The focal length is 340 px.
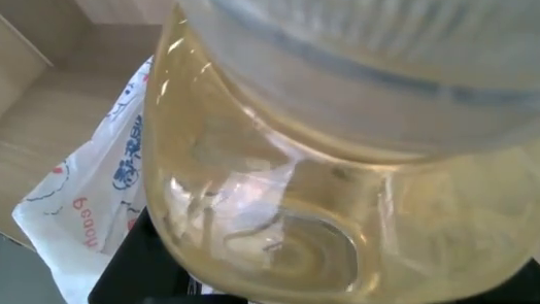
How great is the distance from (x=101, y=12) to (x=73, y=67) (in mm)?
136

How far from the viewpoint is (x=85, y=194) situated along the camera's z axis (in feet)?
1.353

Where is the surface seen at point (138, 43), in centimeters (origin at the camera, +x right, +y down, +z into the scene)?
(-28.3, -23.4, 72.5)

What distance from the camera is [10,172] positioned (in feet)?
1.893

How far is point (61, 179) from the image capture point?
1.287 feet

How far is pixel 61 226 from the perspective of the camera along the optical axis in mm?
385

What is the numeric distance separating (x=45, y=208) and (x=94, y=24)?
1.848 feet

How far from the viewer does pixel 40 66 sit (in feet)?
2.359

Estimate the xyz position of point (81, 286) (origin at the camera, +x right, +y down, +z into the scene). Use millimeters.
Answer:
(-177, 127, 317)

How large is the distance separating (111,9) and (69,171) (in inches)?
18.50

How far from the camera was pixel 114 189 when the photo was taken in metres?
0.433

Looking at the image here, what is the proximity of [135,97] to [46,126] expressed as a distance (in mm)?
312

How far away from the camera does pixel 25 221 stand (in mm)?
359

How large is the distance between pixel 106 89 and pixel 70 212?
1.064 feet

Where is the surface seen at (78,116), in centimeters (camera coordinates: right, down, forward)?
(-35.1, -6.5, 61.7)

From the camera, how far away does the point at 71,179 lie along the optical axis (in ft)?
1.309

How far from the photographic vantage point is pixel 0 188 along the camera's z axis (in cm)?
56.0

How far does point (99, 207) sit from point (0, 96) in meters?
0.448
